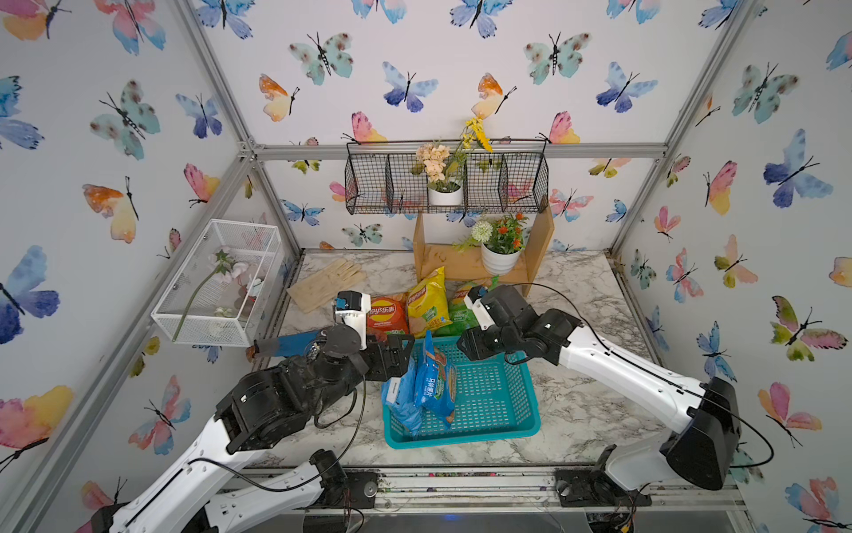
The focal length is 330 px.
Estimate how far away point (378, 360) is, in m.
0.52
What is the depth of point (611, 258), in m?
1.25
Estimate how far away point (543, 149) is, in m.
0.93
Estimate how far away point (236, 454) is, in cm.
37.6
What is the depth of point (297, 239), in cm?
122.3
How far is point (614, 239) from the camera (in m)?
1.23
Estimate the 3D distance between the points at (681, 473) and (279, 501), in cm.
61.6
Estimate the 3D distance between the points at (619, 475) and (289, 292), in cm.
101.7
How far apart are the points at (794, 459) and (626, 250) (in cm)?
73.1
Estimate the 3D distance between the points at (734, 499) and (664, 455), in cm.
46.8
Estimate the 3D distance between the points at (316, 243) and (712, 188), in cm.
120.9
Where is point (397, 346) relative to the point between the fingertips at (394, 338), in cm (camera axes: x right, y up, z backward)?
1.9, 0.3, 9.5
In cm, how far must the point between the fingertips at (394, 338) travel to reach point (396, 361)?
9.8
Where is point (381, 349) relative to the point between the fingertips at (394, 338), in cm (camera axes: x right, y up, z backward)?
-0.4, 0.2, 11.0
